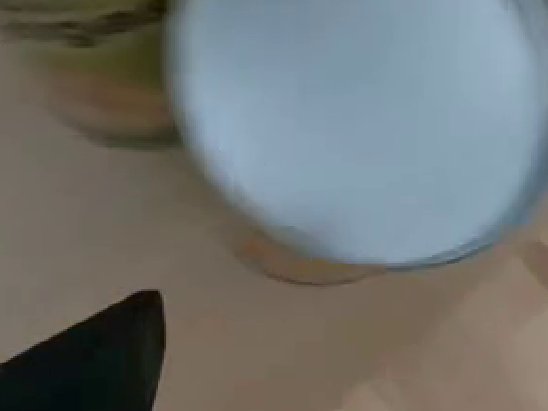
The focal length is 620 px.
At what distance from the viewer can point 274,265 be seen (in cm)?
19.1

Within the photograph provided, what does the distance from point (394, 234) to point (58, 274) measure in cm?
12.6

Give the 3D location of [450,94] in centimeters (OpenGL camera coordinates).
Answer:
(2.9, 1.8, -9.8)

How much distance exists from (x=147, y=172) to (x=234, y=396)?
73 mm

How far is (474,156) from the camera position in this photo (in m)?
0.097

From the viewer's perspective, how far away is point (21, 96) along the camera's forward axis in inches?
7.73

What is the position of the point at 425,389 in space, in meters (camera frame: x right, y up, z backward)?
(0.057, -0.069, -0.227)

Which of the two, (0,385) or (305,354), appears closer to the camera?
(0,385)

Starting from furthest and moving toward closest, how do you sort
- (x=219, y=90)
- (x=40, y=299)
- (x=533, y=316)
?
(x=533, y=316) → (x=40, y=299) → (x=219, y=90)

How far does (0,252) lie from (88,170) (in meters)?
0.035

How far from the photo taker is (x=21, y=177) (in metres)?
0.192

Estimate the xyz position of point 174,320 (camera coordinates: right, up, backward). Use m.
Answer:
(-0.029, -0.034, -0.187)

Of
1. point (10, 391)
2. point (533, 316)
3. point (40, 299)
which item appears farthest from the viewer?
point (533, 316)

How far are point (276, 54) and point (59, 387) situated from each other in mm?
57

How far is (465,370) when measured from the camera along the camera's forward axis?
0.229 metres

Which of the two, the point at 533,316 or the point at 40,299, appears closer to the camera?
the point at 40,299

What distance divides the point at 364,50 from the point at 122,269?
0.116 metres

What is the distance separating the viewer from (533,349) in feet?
0.767

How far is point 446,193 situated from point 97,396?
0.192 feet

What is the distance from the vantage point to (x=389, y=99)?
98 mm

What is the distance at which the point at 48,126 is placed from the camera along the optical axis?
195mm

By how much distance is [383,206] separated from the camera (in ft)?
0.310

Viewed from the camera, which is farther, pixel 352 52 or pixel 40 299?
pixel 40 299
